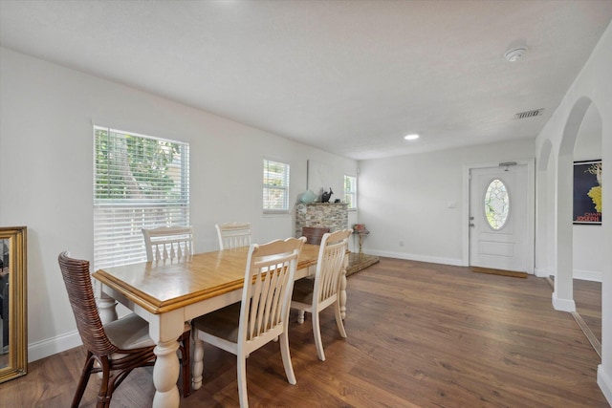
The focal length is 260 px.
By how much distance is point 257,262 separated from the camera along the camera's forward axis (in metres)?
1.43

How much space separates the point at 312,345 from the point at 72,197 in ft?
7.95

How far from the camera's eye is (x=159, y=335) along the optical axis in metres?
1.20

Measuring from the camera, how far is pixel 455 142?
4609 millimetres

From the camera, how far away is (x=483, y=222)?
16.0 ft

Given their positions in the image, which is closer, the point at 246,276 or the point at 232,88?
the point at 246,276

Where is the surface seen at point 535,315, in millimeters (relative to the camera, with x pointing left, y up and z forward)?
(-2541, -1236, 2822)

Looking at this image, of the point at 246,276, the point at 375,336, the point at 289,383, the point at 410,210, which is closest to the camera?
the point at 246,276

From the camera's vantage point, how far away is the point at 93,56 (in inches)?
77.7

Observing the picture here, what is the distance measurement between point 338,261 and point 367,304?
4.04 feet

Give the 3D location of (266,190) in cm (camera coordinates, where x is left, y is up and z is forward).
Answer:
(63, 21, 402)

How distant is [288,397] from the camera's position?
1622mm

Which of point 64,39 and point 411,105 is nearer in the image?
point 64,39

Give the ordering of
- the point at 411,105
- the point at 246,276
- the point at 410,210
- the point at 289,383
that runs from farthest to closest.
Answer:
the point at 410,210 > the point at 411,105 > the point at 289,383 > the point at 246,276

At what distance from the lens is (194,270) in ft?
5.91

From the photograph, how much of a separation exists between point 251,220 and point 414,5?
300 centimetres

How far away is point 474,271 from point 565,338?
7.85 ft

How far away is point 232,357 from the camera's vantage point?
80.9 inches

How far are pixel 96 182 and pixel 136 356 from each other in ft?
5.52

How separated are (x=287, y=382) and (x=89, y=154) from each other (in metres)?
2.49

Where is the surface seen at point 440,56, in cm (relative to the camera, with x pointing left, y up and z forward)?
(-102, 112, 194)

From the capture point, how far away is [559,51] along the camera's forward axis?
6.12 ft

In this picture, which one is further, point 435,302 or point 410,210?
point 410,210
